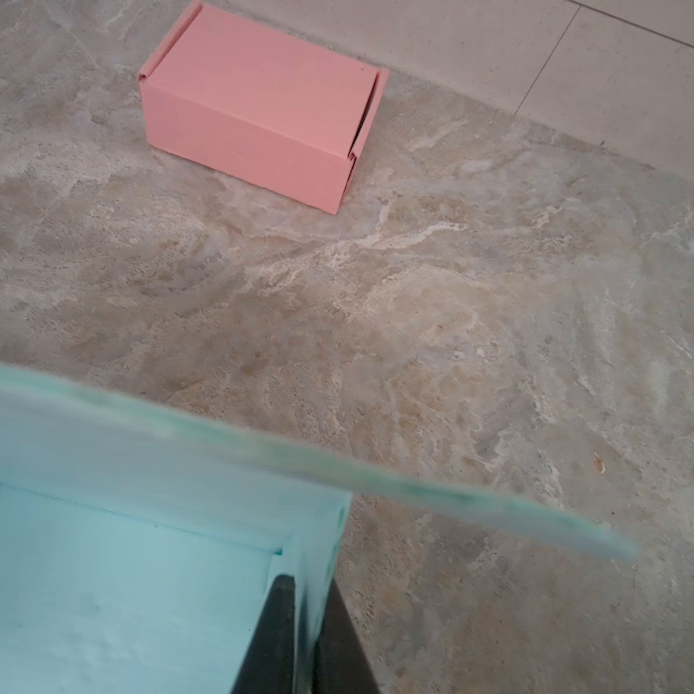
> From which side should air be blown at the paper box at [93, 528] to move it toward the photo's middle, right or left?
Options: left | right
left
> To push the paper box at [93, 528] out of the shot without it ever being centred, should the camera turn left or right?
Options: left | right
right
